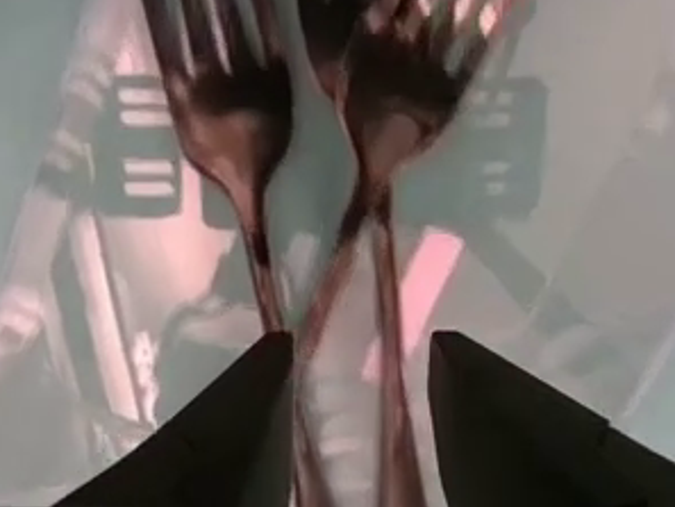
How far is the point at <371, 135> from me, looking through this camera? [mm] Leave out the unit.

147

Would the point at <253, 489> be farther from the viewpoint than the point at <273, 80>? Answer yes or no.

no

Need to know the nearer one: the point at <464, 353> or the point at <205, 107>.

point at <464, 353>

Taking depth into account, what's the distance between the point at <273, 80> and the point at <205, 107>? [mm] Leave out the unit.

15

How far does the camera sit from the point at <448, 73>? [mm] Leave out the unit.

147

